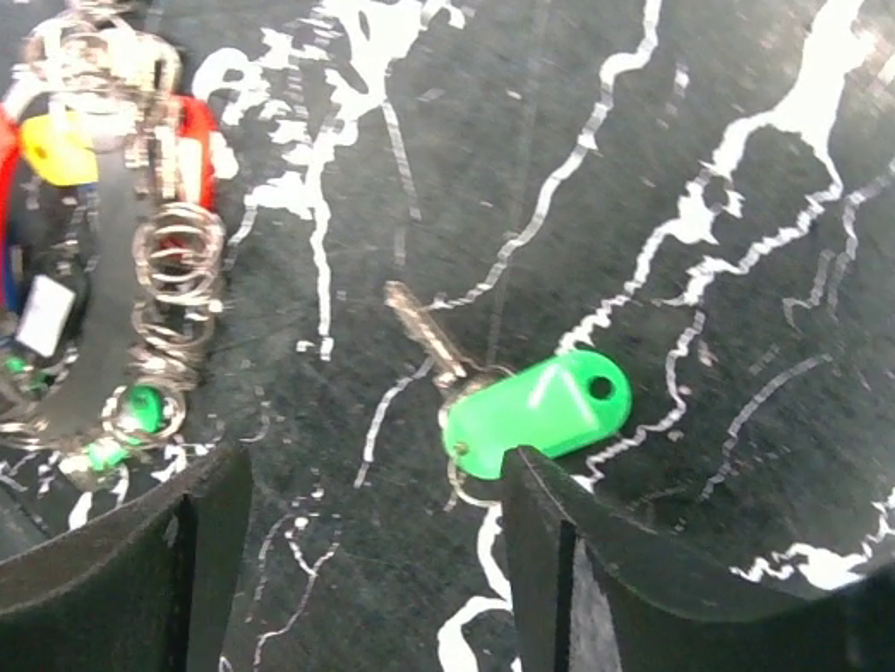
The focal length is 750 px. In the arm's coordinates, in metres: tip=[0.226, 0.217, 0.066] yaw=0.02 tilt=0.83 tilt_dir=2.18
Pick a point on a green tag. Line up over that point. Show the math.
Green tag: pixel (558, 407)
Where the gripper would land: (471, 407)
Offset right in the picture: about 0.022 m
Offset up in the picture: about 0.003 m
Picture right, in the arm's axes = (cos(yaw), sin(yaw)) = (cos(0.02), sin(0.02)) = (1.000, 0.020)
Picture up, in the arm's axes = (-sin(yaw), cos(yaw)) = (-0.020, 1.000)
Move = offset right * picture right + offset up * picture up = 0.022 * (1.000, 0.020) + 0.003 * (-0.020, 1.000) = (0.022, 0.003) m
Target = tip + move = (0.226, 0.217) + (0.022, 0.003) = (0.248, 0.220) m
Length of the move = sqrt(0.022^2 + 0.003^2) = 0.022 m
Lined up before the move (within 0.02 m)? 0.022 >= 0.02, so no
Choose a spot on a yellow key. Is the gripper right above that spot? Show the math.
Yellow key: pixel (59, 156)
Where the gripper would land: (471, 407)
Offset right in the picture: about -0.141 m
Offset up in the picture: about 0.066 m
Picture right, in the arm's axes = (cos(yaw), sin(yaw)) = (cos(0.02), sin(0.02)) = (1.000, 0.020)
Picture up, in the arm's axes = (-sin(yaw), cos(yaw)) = (-0.020, 1.000)
Move = offset right * picture right + offset up * picture up = -0.141 * (1.000, 0.020) + 0.066 * (-0.020, 1.000) = (-0.142, 0.063) m
Target = tip + move = (0.226, 0.217) + (-0.142, 0.063) = (0.084, 0.280) m
Length of the move = sqrt((-0.142)^2 + 0.063^2) = 0.155 m
Lined up (within 0.02 m)? 0.155 >= 0.02, so no
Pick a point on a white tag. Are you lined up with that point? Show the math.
White tag: pixel (48, 299)
Where the gripper would land: (471, 407)
Offset right in the picture: about -0.166 m
Offset up in the picture: about 0.018 m
Picture right, in the arm's axes = (cos(yaw), sin(yaw)) = (cos(0.02), sin(0.02)) = (1.000, 0.020)
Picture up, in the arm's axes = (-sin(yaw), cos(yaw)) = (-0.020, 1.000)
Move = offset right * picture right + offset up * picture up = -0.166 * (1.000, 0.020) + 0.018 * (-0.020, 1.000) = (-0.166, 0.015) m
Target = tip + move = (0.226, 0.217) + (-0.166, 0.015) = (0.060, 0.232) m
Length of the move = sqrt((-0.166)^2 + 0.015^2) = 0.167 m
Lined up (within 0.02 m)? 0.167 >= 0.02, so no
